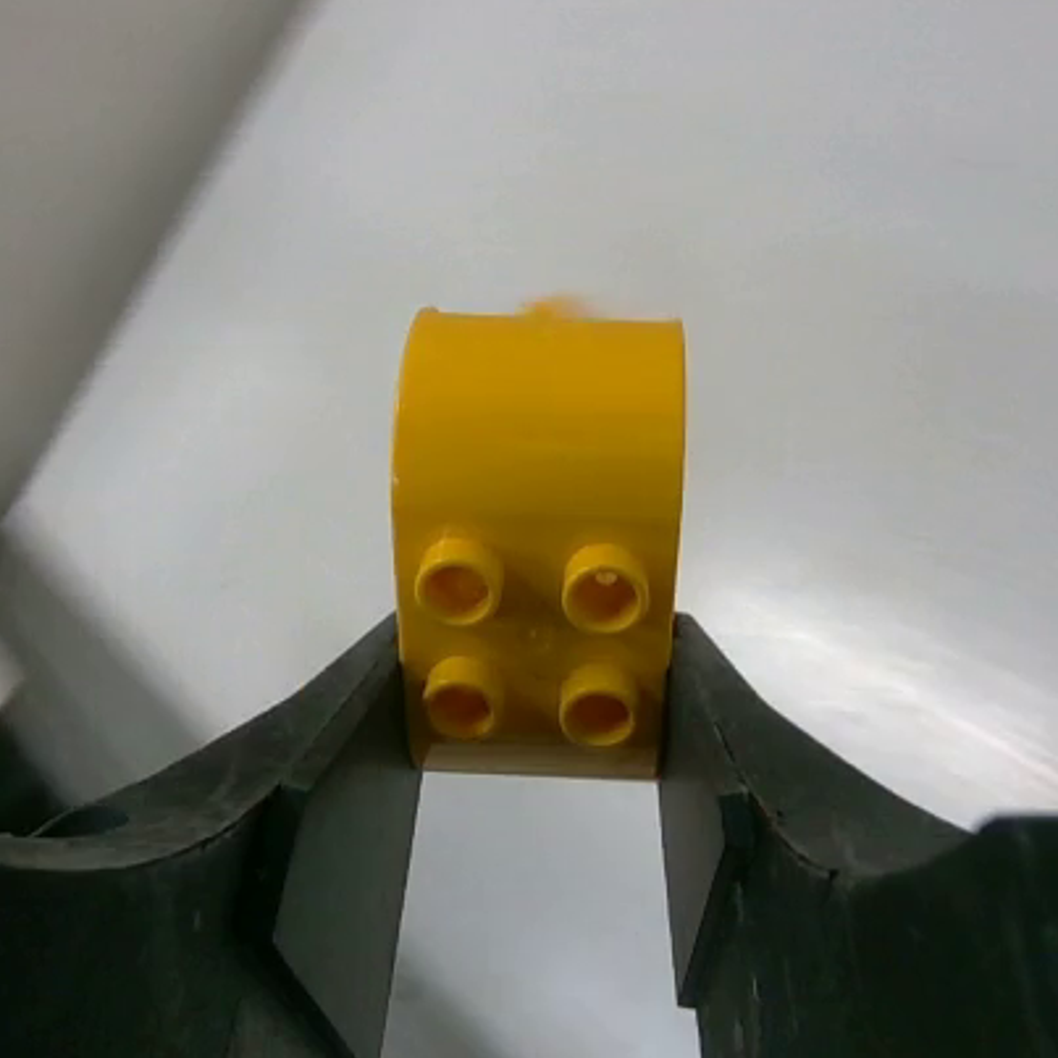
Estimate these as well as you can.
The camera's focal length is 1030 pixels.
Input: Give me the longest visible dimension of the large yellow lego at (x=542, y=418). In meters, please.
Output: approximately 0.057m
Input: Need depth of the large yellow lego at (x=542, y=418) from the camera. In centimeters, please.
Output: approximately 11.4cm
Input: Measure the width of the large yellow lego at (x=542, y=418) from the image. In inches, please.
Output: approximately 1.2in
